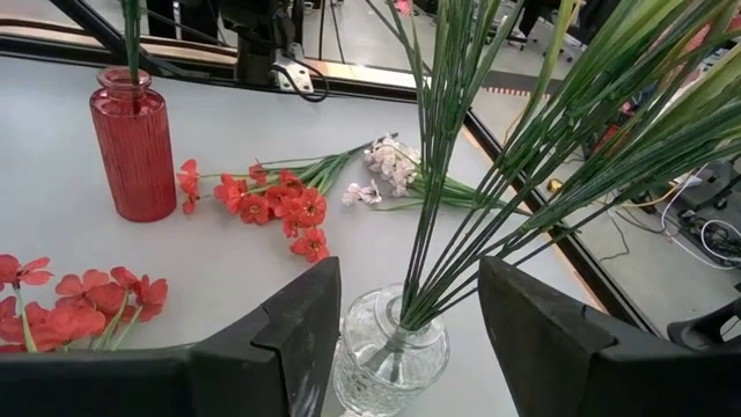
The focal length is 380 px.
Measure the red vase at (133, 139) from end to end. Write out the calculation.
Real size ≈ 13.4 cm
Opposite edges: (121, 68), (147, 222)
Size in the image = √((147 - 121)² + (222 - 68)²) = 156 px
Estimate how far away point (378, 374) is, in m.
0.224
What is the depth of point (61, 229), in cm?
32.0
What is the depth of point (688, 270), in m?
2.370
